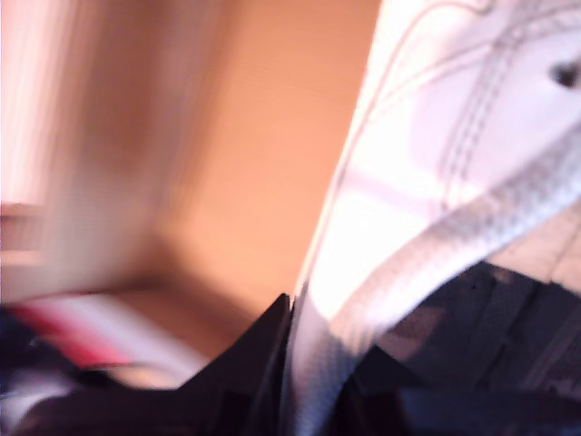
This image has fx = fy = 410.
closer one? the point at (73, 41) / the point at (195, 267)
The point at (73, 41)
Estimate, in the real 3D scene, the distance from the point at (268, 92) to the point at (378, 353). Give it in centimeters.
About 26.1cm
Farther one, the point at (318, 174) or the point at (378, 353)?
The point at (318, 174)
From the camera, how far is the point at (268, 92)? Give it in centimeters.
About 31.7cm
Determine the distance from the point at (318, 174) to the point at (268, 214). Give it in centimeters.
About 5.0cm
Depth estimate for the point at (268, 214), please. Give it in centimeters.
About 31.7cm
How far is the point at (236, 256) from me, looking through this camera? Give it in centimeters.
About 32.8cm
